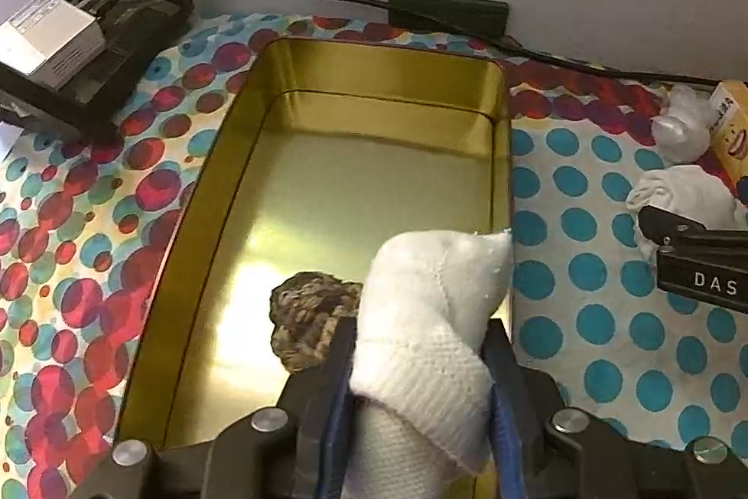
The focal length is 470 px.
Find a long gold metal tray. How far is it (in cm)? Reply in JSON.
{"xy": [343, 148], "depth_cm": 29.3}
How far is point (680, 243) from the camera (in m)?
0.188
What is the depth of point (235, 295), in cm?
23.5
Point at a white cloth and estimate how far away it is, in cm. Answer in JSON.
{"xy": [432, 292], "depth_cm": 10.7}
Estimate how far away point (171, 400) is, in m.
0.196
